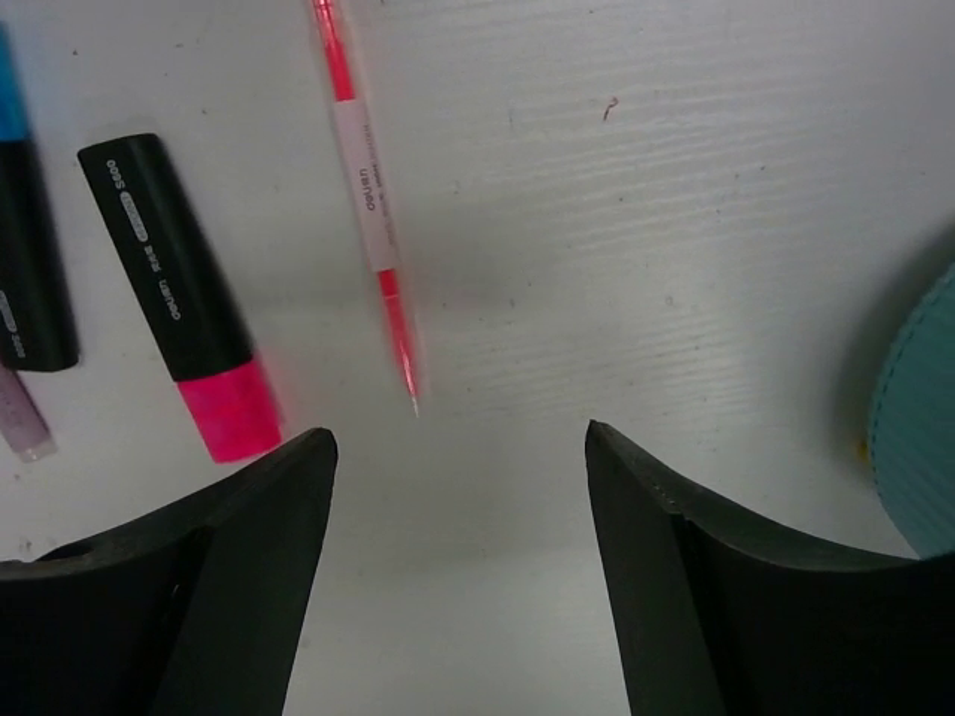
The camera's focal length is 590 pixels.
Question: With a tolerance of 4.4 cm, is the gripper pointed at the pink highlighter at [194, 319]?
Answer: no

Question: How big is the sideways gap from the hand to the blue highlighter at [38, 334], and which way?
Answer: Around 13.6 cm to the left.

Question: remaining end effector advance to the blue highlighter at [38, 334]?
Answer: 4.6 cm from the fingertips.

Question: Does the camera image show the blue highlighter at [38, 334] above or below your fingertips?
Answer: The blue highlighter at [38, 334] appears above the fingertips in the camera image.

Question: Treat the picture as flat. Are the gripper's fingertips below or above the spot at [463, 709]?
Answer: The gripper's fingertips appear above the spot at [463, 709] in the picture.

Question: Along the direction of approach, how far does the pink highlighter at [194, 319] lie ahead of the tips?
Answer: 4.5 cm forward.

